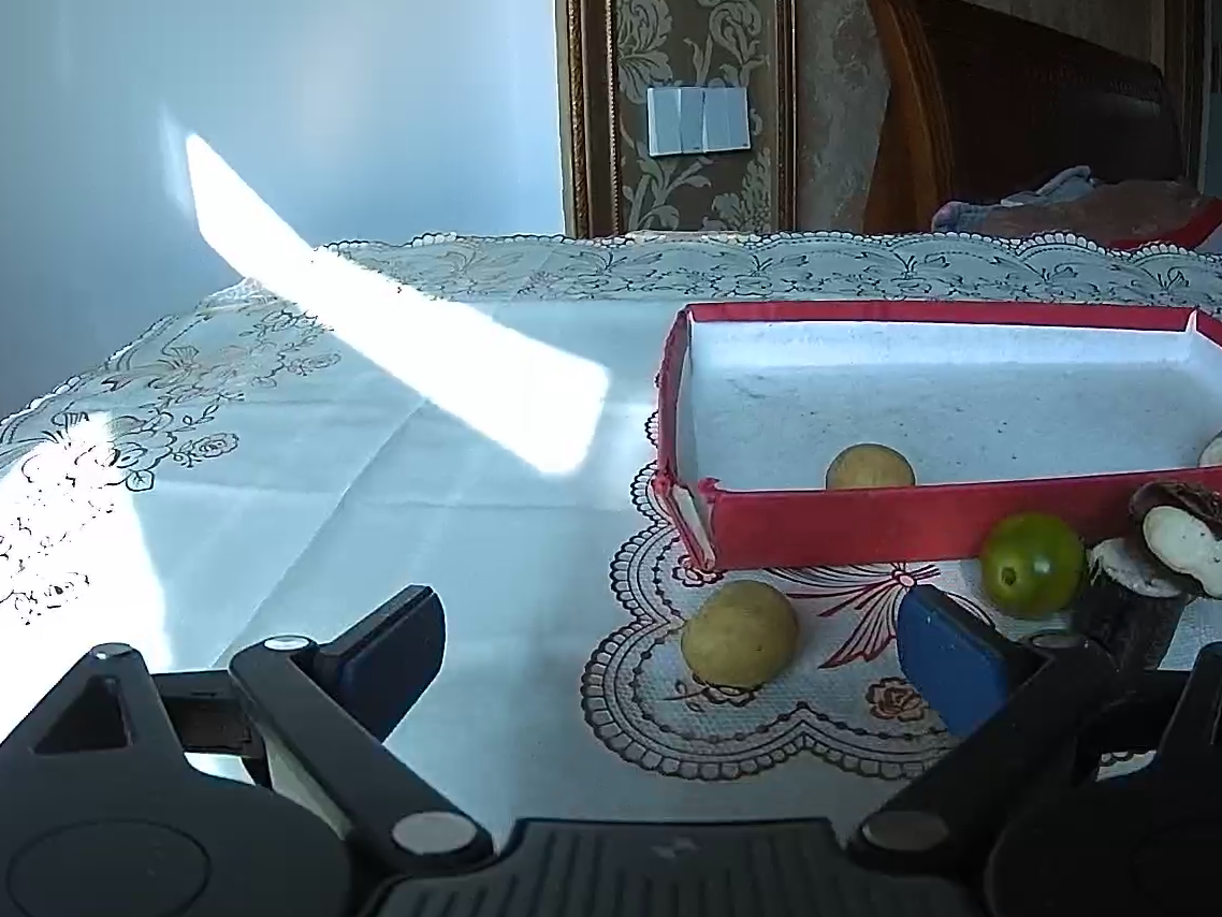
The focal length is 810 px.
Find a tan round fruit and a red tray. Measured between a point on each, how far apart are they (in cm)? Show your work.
Tan round fruit: pixel (741, 635), depth ~ 19.7 cm
Red tray: pixel (932, 523), depth ~ 24.1 cm
Difference across the image ~ 6.7 cm
Depth difference = 24.1 - 19.7 = 4.4 cm
Distance = sqrt(difference across the image**2 + depth difference**2) = sqrt(6.7**2 + 4.4**2) = 8.0 cm
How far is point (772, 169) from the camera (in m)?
1.15
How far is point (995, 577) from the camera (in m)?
0.22
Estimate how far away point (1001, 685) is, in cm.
10.0
